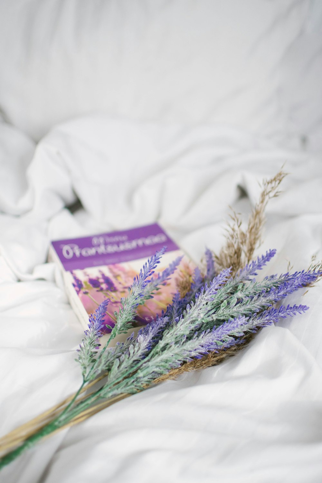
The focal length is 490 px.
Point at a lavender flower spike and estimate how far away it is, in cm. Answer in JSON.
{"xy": [91, 338], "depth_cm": 38.4}
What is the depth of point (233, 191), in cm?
58.0
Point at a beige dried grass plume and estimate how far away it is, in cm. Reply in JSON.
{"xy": [252, 232], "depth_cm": 48.2}
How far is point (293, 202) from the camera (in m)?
0.541
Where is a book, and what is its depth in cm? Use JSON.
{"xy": [116, 272], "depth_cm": 52.2}
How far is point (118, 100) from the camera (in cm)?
64.1
